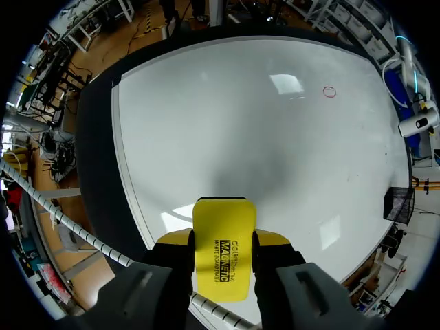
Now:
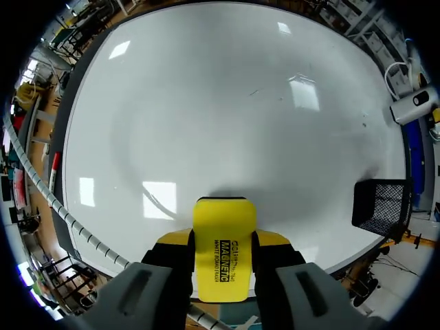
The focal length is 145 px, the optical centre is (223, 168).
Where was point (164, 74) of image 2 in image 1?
[295, 183]
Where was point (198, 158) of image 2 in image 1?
[331, 234]
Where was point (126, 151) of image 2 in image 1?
hidden
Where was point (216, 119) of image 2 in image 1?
[337, 208]
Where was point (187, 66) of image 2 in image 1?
[310, 169]
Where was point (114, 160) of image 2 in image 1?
hidden
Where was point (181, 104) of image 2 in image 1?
[318, 208]
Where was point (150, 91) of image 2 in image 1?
[291, 204]
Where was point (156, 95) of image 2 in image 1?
[298, 207]
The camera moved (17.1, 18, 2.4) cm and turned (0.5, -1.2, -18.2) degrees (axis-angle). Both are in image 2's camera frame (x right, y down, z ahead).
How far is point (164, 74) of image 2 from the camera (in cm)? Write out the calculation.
Same point in image 1: (295, 183)
Lens distortion: too large to triangulate
Estimated depth ≈ 15.5 cm
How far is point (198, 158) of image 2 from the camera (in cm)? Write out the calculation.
Same point in image 1: (331, 234)
Lens distortion: too large to triangulate
Estimated depth ≈ 15.0 cm
